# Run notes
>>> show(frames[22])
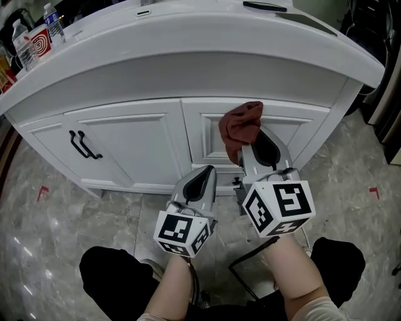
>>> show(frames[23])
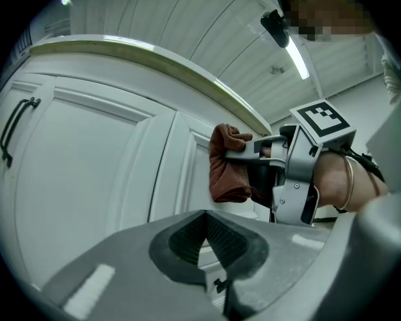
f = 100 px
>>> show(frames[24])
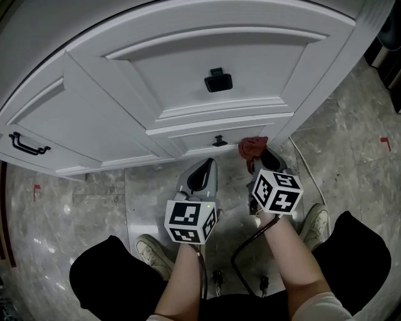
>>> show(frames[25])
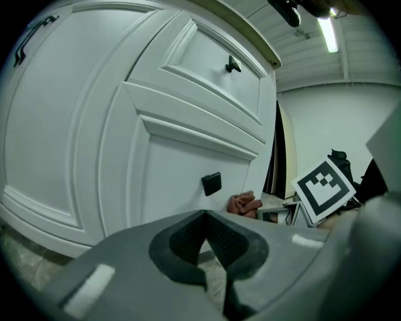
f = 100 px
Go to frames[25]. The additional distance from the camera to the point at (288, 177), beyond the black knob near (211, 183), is 1.18 m.
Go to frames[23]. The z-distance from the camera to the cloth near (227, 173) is 0.15 m.
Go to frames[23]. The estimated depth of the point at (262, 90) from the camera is 1.74 m.
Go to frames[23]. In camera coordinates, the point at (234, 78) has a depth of 1.69 m.
